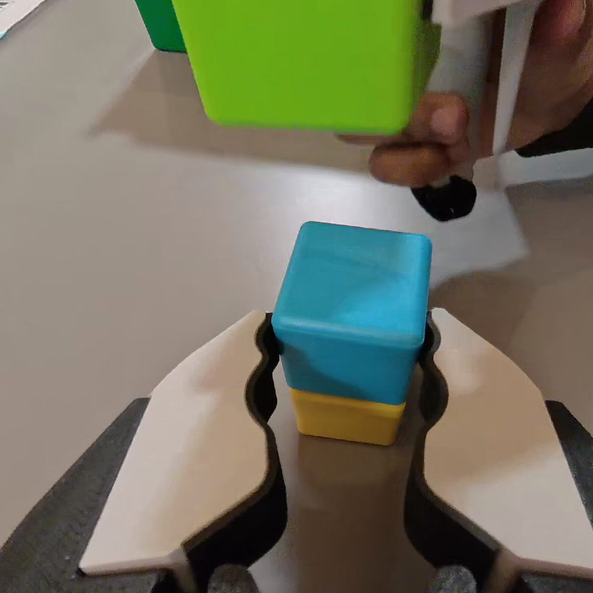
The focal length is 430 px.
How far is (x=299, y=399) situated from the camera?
0.148m

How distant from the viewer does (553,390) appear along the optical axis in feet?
0.596

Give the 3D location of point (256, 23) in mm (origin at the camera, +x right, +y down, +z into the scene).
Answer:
(-5, -43, 77)

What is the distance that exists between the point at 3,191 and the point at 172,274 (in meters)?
0.137

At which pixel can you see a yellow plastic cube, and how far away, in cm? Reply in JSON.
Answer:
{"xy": [344, 422], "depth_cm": 15.6}

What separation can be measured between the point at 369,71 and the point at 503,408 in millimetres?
68

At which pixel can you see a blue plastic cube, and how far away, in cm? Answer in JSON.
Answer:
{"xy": [350, 325], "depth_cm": 11.3}

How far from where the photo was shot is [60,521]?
68mm

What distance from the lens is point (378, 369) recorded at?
0.121m

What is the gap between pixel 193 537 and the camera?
6.3 cm

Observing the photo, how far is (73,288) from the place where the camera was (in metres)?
0.246

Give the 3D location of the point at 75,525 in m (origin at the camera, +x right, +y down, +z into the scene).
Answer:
(-0.034, 0.036, 0.067)

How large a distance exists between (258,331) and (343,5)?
2.88 inches

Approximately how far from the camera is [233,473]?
0.241 feet

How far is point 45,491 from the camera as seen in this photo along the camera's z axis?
0.175m
